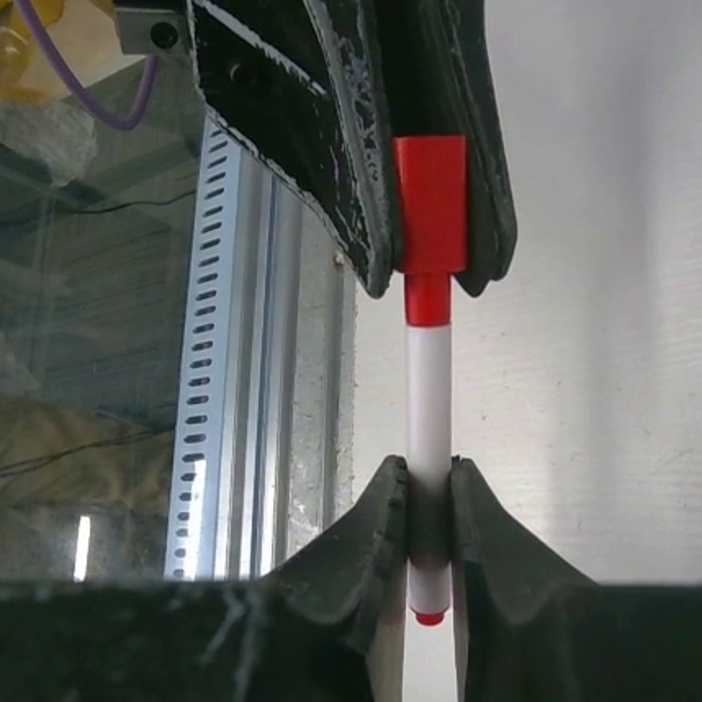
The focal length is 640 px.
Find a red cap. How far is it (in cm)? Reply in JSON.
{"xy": [432, 162], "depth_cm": 11.0}
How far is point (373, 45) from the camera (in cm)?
10.6
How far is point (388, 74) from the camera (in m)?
0.118
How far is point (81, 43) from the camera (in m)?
0.520
